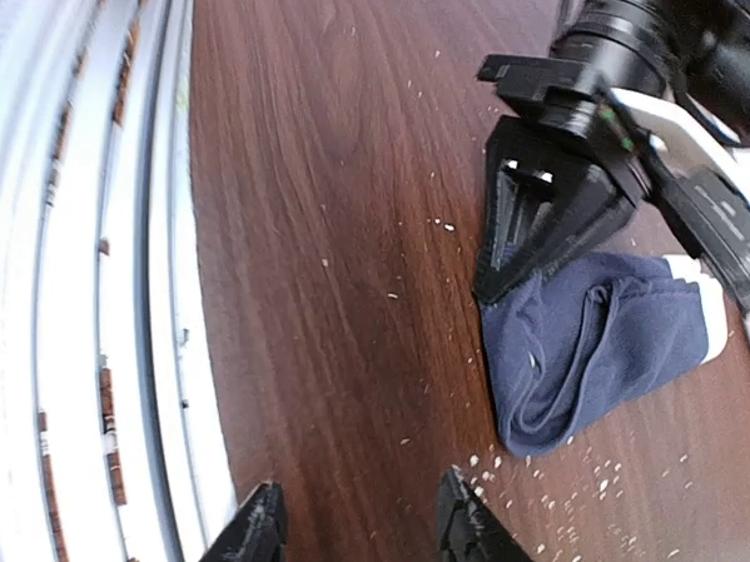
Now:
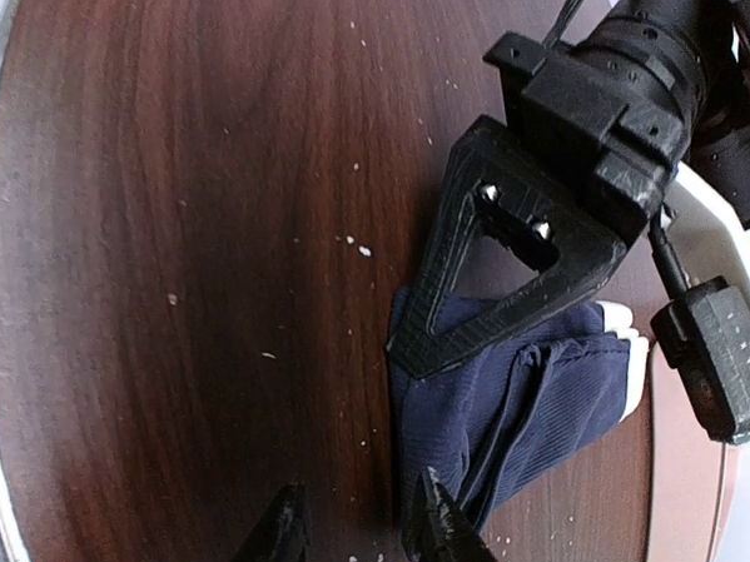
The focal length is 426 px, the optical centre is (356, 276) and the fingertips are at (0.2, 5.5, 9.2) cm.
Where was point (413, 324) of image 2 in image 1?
[483, 267]
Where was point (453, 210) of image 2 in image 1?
[493, 182]
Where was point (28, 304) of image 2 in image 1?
[230, 270]
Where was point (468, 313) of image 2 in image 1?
[517, 250]
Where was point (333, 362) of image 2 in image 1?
[438, 300]
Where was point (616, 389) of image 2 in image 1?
[694, 325]
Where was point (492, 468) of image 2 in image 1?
[579, 383]
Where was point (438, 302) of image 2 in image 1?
[499, 248]
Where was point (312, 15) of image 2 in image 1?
[380, 83]
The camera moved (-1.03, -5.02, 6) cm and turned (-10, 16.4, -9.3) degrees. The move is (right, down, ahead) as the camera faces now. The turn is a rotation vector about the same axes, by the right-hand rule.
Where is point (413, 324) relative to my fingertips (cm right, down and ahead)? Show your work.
Same point in image 1: (483, 267)
Lens distortion: small
Corrected for the turn = (483, 267) rotated by (10, -16.4, 9.3) degrees = (364, 204)
Shift in y = 204 − 324 = -120 px
Pixels from centre = 204 − 276 = -72 px
Depth = (focal length × move down − pixels from centre × move ahead) / shift = (426 × (-5.02) − (-72) × 6) / (-120) = (-2138.52 − (-432)) / (-120) = -1706.52 / (-120) = 14.2 cm
Right of the camera = (x − centre x) × depth / focal length = (413 − 356) × 14.2 / 426 = 1.9 cm
Down from the camera = (y − centre y) × depth / focal length = (324 − 276) × 14.2 / 426 = 1.6 cm
Offset = (right, down, depth) − fingertips = (1.9, 1.6, 14.2) − (0.2, 5.5, 9.2) = (1.7, -3.9, 5.0) cm
If I closed now, would that point be between the fingertips? no
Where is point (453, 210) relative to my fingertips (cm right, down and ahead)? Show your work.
Same point in image 1: (493, 182)
Lens distortion: small
Corrected for the turn = (493, 182) rotated by (10, -16.4, 9.3) degrees = (390, 122)
Shift in y = 122 − 210 = -88 px
Pixels from centre = 122 − 276 = -154 px
Depth = (focal length × move down − pixels from centre × move ahead) / shift = (426 × (-5.02) − (-154) × 6) / (-88) = (-2138.52 − (-924)) / (-88) = -1214.52 / (-88) = 13.8 cm
Right of the camera = (x − centre x) × depth / focal length = (453 − 356) × 13.8 / 426 = 3.1 cm
Down from the camera = (y − centre y) × depth / focal length = (210 − 276) × 13.8 / 426 = -2.1 cm
Offset = (right, down, depth) − fingertips = (3.1, -2.1, 13.8) − (0.2, 5.5, 9.2) = (2.9, -7.6, 4.6) cm
If I closed now, would that point be between the fingertips? no
